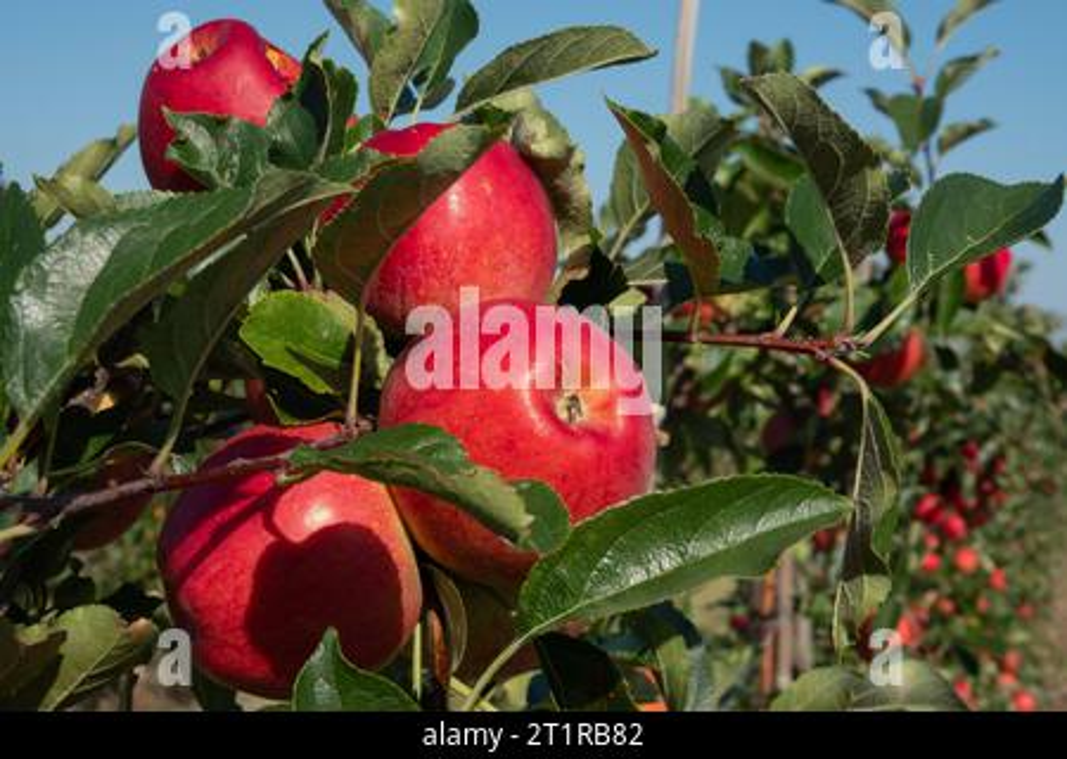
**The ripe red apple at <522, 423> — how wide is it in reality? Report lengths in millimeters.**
75 millimetres.

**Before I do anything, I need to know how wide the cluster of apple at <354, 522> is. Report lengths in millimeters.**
155 millimetres.

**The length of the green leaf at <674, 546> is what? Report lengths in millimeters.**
89 millimetres.

